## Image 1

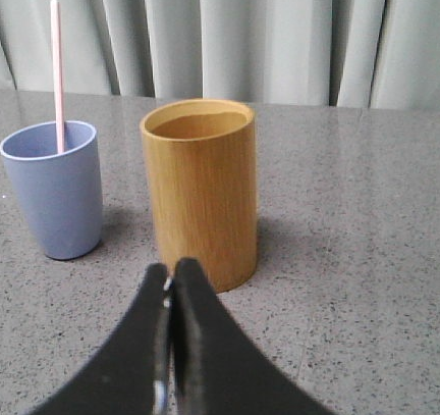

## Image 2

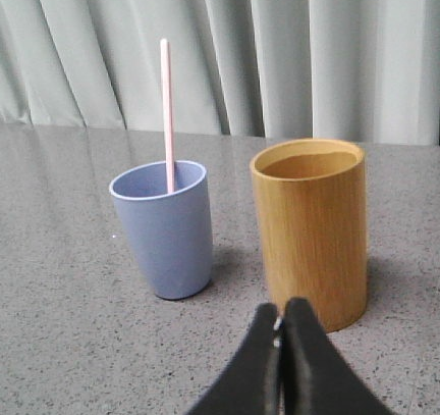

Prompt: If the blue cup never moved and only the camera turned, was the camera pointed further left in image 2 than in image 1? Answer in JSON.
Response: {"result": "yes"}

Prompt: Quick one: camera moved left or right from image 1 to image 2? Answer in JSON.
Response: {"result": "left"}

